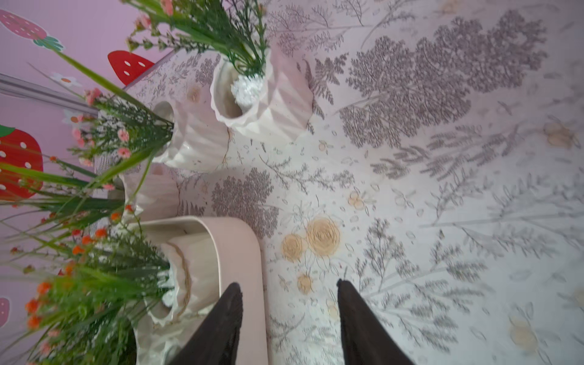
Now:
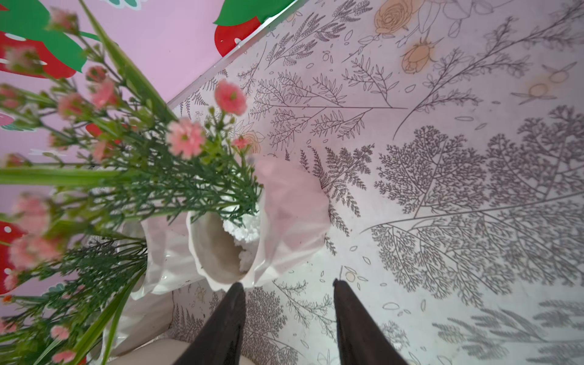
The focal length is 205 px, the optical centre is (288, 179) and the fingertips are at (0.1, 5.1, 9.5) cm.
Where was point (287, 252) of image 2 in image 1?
[281, 102]
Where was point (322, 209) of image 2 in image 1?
[308, 102]
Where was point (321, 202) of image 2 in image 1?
[308, 97]
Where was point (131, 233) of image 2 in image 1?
[161, 114]
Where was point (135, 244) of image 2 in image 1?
[163, 123]
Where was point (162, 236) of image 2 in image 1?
[186, 115]
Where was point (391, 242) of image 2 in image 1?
[351, 118]
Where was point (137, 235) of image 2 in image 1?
[165, 116]
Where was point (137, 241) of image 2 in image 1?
[164, 122]
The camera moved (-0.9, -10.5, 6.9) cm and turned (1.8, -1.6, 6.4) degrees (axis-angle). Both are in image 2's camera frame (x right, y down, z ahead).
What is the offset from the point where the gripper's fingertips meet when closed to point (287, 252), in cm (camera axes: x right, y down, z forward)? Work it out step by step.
Match in image 1: (281, 102)
Lens distortion: small, but non-square pixels can throw off triangulation
Depth ≈ 13.0 cm
Right of the camera ≈ -0.1 cm
Down from the camera ≈ 4.4 cm
Offset = (right, down, depth) - fingertips = (-0.1, 4.4, 13.0) - (0.1, 5.1, 9.5) = (-0.2, -0.7, 3.5) cm
If I closed now, would that point be between the fingertips? no
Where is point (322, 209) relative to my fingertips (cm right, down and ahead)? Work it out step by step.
Match in image 1: (308, 102)
Lens distortion: small, but non-square pixels can throw off triangulation
Depth ≈ 16.6 cm
Right of the camera = (x - centre x) · depth / focal length = (322 - 288) · 16.6 / 205 = 2.8 cm
Down from the camera = (y - centre y) · depth / focal length = (209 - 179) · 16.6 / 205 = 2.4 cm
Offset = (right, down, depth) - fingertips = (2.8, 2.4, 16.6) - (0.1, 5.1, 9.5) = (2.7, -2.7, 7.1) cm
If I closed now, would that point be between the fingertips? no
